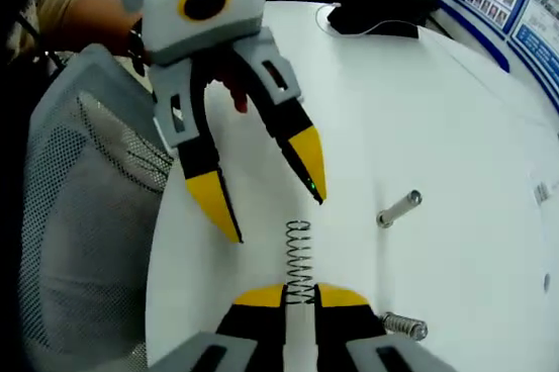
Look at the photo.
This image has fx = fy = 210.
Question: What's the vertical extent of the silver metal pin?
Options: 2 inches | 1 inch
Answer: 2 inches

